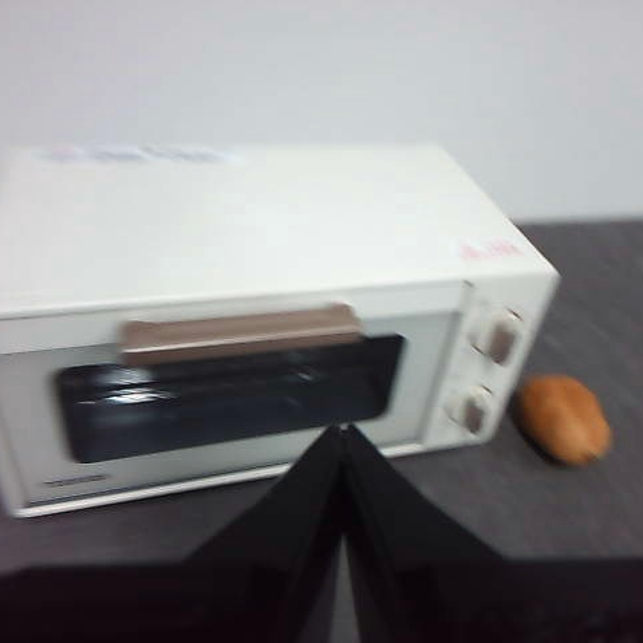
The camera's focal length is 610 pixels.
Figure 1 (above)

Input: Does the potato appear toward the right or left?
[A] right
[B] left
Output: A
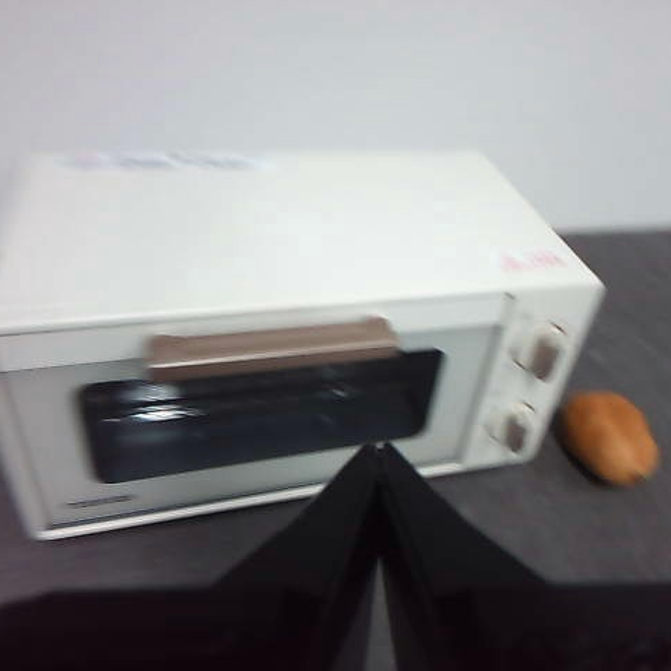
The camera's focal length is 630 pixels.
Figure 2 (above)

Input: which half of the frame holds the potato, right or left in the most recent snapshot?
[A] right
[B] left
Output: A
